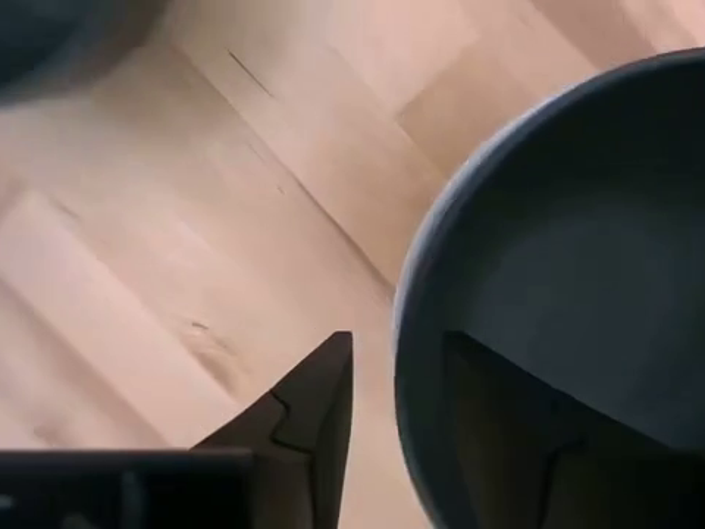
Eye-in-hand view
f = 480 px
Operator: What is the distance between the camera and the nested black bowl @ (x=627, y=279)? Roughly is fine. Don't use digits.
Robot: six inches
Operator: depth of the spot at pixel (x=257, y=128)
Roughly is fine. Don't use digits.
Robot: eight inches
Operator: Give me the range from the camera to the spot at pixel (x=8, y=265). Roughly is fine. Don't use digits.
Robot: nine inches
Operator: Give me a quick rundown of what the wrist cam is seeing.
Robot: The camera is looking down at a light wooden surface with a big dark round bowl on the right, cut off by the frame. The gripper's two dark fingers come in from the bottom, one of them overlapping the bowl. Another dark, blurry object is partly visible in the top left corner.
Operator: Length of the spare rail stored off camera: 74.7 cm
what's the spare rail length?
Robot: 74.7 cm
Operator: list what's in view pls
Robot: A dark bowl, two gripper fingers, a wooden surface and a blurry dark object at the corner.
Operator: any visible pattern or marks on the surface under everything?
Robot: Yes, it has diagonal plank seams with wood grain and a few small dark streaks.
